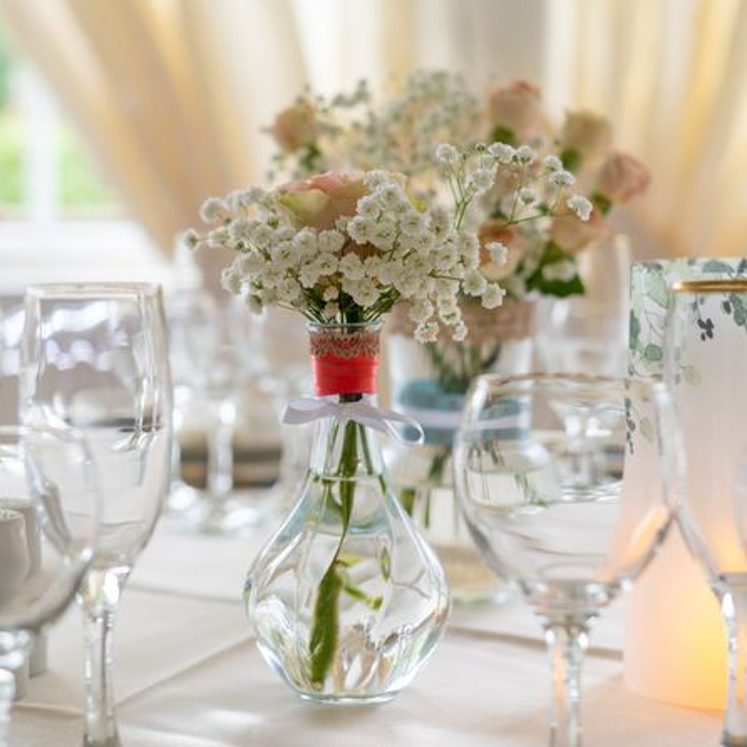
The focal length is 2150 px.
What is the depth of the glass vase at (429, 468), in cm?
120.6
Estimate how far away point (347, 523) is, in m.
0.982
